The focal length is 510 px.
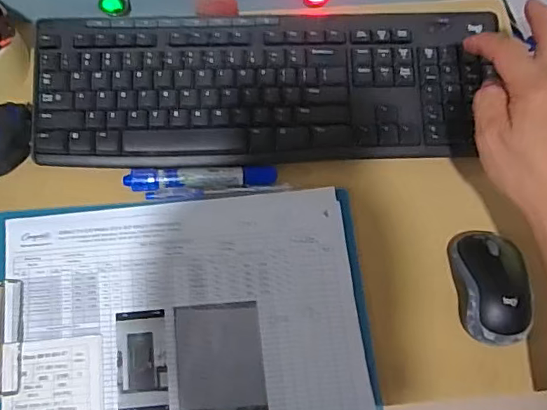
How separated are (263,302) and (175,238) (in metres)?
0.095

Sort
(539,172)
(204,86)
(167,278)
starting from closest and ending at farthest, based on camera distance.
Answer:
(539,172) → (167,278) → (204,86)

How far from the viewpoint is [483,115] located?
0.404m

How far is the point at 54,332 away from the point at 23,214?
0.383 feet

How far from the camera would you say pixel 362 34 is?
50.0 cm

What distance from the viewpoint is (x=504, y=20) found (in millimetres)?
562

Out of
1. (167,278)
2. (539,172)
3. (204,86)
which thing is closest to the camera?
(539,172)

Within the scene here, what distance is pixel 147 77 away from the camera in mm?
468

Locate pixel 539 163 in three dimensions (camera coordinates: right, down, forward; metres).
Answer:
(0.188, -0.028, 0.383)

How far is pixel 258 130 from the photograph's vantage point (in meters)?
0.466

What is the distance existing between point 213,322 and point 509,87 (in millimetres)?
291

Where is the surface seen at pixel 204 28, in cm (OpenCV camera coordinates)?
(-6.6, -16.4, 48.6)

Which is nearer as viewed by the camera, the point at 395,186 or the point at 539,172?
the point at 539,172

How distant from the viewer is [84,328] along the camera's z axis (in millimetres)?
408

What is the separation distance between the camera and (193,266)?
17.17 inches

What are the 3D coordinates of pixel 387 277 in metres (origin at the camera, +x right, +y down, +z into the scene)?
(0.099, 0.064, 0.453)

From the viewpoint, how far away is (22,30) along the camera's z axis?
489mm

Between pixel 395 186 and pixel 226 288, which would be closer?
pixel 226 288

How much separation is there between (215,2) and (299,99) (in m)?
0.127

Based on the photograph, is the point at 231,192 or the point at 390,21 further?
the point at 390,21

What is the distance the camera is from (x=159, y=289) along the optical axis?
0.427 m

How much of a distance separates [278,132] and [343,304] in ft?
0.538
